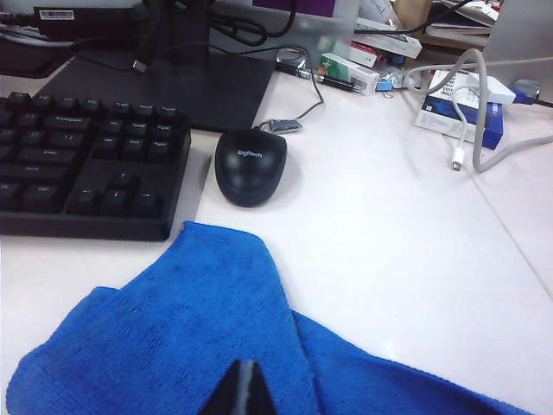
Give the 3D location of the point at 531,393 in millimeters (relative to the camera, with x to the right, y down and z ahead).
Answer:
(142, 106, 225)

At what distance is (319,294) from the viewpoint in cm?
26.1

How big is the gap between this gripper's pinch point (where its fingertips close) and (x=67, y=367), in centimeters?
12.2

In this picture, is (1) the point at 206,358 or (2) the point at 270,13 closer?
(1) the point at 206,358

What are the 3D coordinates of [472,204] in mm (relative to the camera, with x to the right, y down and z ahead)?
(175, -4, 367)

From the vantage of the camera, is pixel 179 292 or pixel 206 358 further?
pixel 179 292

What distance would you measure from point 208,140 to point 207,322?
0.221 metres

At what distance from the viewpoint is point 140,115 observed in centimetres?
33.1

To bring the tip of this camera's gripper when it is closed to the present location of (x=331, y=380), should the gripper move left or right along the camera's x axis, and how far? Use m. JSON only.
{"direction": "right", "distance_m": 0.034}

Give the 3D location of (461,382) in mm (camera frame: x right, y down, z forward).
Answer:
(102, 99, 225)

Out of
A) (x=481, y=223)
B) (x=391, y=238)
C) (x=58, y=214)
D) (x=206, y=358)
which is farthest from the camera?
(x=481, y=223)

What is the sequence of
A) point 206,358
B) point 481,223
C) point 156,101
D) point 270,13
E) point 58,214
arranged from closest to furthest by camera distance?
point 206,358 → point 58,214 → point 481,223 → point 156,101 → point 270,13

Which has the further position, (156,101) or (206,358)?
(156,101)

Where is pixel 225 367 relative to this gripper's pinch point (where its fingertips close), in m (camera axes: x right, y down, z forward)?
(-0.020, 0.042, 0.103)

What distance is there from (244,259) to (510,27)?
546 mm

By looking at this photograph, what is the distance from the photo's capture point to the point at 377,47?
23.82 inches

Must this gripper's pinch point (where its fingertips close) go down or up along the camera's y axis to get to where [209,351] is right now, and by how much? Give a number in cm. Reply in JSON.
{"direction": "down", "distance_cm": 3.7}

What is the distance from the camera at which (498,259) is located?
12.24 inches

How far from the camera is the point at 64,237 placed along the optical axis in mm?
270

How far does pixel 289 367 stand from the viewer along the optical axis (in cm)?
19.8

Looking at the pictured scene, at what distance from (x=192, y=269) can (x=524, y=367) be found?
0.212 meters

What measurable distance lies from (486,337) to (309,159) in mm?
218

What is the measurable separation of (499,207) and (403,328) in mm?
192

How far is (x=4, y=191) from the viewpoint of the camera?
254mm

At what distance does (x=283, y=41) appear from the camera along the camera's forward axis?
55.8cm

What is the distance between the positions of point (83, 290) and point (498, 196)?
365mm

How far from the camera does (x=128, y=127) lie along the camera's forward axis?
12.54 inches
